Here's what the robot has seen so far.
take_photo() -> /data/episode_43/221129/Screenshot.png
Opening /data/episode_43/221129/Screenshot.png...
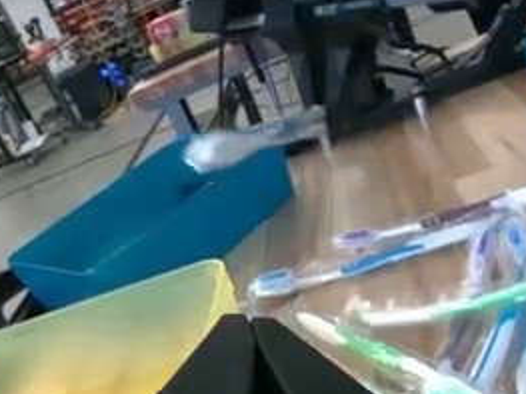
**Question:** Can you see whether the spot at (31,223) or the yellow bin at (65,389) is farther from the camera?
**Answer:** The spot at (31,223).

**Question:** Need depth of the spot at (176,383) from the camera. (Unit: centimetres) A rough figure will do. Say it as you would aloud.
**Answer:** Eight centimetres.

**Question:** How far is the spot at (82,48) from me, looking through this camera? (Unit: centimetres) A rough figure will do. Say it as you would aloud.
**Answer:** Five hundred sixty-two centimetres.

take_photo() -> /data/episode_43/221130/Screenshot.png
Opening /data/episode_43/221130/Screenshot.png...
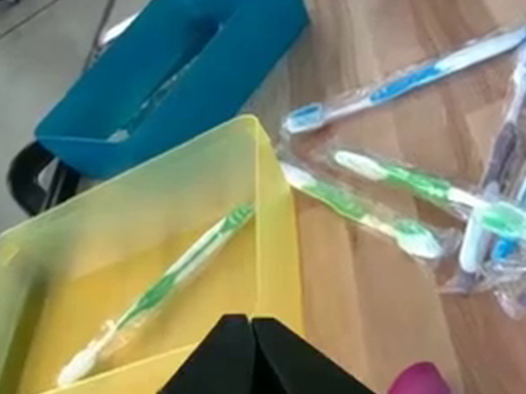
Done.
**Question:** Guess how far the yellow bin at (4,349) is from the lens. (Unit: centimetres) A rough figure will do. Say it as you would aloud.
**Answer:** Forty-nine centimetres.

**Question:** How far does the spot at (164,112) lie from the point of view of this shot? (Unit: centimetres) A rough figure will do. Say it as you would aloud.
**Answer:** Fifty-five centimetres.

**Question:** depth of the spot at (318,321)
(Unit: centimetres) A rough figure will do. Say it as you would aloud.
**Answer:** Thirty-nine centimetres.

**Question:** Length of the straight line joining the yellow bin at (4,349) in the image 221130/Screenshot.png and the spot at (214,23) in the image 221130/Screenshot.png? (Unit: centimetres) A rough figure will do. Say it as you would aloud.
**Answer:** Forty-five centimetres.

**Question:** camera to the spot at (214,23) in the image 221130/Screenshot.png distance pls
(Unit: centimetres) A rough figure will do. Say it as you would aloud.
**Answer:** Seventy-seven centimetres.

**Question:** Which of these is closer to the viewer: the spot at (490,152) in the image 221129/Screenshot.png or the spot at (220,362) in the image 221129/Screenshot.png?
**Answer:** The spot at (220,362) in the image 221129/Screenshot.png.

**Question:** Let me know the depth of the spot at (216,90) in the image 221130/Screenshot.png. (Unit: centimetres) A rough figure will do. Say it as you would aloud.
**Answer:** Sixty centimetres.

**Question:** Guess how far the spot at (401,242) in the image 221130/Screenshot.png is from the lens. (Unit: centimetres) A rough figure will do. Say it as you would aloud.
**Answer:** Thirty-nine centimetres.

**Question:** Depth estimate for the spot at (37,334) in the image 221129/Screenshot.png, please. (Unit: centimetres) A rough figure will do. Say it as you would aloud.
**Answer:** Forty-eight centimetres.

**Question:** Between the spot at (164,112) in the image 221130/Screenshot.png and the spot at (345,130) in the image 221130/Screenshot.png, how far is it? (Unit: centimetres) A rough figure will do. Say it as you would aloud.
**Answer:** Fifteen centimetres.

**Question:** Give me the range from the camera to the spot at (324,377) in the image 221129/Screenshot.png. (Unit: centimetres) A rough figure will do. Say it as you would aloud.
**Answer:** Eight centimetres.

